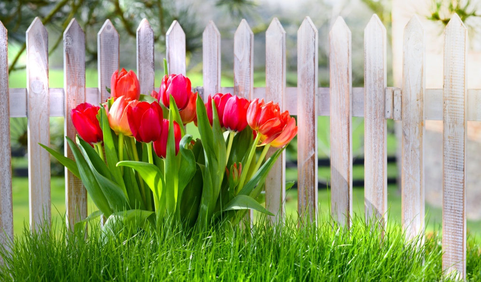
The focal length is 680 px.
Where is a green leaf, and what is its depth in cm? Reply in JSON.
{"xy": [89, 180], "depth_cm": 104.8}
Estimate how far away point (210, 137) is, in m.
1.004
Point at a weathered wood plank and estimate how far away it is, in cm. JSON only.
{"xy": [454, 150], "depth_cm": 118.2}
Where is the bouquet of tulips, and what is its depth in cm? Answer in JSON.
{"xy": [168, 157], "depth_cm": 97.8}
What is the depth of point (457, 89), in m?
1.170
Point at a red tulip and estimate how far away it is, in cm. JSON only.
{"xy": [265, 119], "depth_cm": 100.9}
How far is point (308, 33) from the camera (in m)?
1.202
